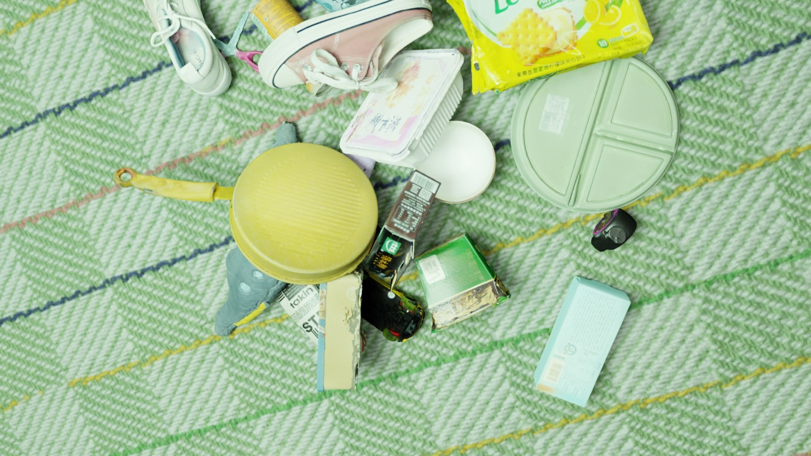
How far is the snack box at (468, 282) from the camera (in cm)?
81.9
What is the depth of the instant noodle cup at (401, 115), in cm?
78.1
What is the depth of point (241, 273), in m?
0.81
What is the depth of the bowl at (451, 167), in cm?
82.0
